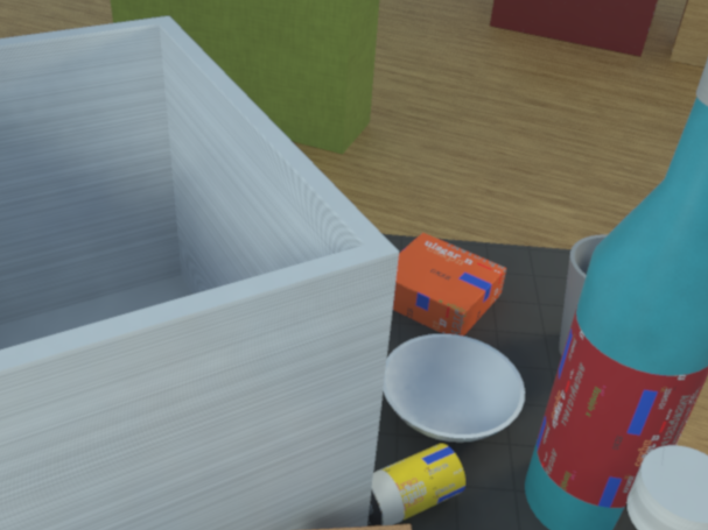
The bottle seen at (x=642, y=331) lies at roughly 40 cm from the camera.
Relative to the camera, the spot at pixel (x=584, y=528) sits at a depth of 50 cm.
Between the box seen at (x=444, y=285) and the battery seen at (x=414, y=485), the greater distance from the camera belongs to the box.
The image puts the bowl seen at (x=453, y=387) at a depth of 60 cm.
